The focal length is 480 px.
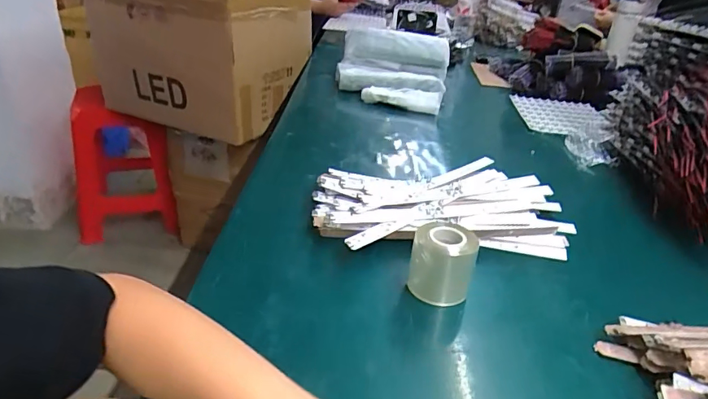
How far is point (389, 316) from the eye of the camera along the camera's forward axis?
0.473m

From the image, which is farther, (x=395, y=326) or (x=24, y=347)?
(x=395, y=326)

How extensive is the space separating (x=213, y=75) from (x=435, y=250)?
1106 millimetres

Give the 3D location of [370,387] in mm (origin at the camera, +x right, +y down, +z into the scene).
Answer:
(14, 155, 395)

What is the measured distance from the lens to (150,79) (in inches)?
58.66

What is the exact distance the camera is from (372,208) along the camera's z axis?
584 millimetres

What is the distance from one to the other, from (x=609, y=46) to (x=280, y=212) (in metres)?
1.240

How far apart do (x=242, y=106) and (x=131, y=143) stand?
1.432m

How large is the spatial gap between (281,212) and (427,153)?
0.368m

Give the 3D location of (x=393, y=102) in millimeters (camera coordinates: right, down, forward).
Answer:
(88, -215, 1071)

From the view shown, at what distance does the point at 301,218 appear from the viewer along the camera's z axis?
596 millimetres

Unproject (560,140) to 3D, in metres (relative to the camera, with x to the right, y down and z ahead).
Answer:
(0.422, -0.121, 0.978)

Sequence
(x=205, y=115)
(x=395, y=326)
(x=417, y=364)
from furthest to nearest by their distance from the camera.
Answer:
(x=205, y=115)
(x=395, y=326)
(x=417, y=364)

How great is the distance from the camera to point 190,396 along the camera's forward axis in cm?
31.1

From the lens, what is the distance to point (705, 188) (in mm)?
595

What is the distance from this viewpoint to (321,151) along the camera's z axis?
798 mm

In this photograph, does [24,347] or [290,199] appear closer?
[24,347]

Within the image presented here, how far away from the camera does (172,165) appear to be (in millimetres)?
1661

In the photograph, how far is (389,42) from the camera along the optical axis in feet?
4.018

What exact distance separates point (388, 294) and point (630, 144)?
2.134 feet

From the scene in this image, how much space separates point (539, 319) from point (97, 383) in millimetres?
519

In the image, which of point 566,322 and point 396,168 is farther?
point 396,168

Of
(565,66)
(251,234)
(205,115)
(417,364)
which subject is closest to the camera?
(417,364)
